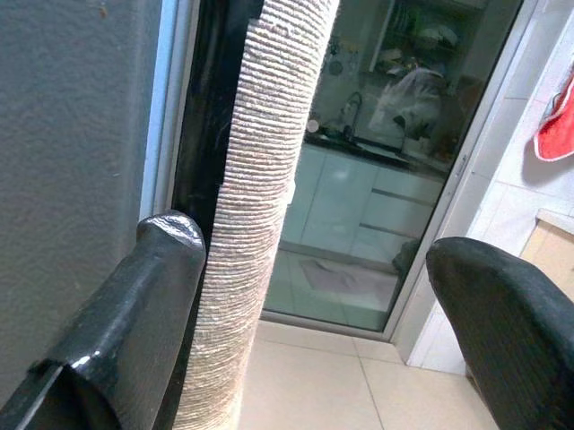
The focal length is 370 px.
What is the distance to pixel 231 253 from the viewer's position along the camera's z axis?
106 millimetres

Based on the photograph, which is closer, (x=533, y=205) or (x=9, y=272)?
(x=9, y=272)

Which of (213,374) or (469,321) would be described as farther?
(213,374)

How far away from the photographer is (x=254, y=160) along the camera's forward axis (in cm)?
9.7

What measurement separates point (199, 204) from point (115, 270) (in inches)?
1.10

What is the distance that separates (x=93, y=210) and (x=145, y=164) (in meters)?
0.020

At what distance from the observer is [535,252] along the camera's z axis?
1.115 m

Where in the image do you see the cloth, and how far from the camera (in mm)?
(261,205), 105 mm

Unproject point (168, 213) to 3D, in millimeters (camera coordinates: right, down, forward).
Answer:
(-34, -2, 98)

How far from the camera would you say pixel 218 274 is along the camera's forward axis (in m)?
0.106

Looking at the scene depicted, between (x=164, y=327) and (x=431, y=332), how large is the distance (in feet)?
4.357

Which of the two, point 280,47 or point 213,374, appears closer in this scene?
point 280,47

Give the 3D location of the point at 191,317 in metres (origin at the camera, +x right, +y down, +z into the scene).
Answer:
(-0.030, 0.028, 0.107)

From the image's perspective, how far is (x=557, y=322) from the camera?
0.200 ft

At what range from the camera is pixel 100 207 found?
0.098 m

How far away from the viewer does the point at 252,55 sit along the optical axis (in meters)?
0.086

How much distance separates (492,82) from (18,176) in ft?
4.009

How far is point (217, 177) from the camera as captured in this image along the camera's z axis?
0.093m
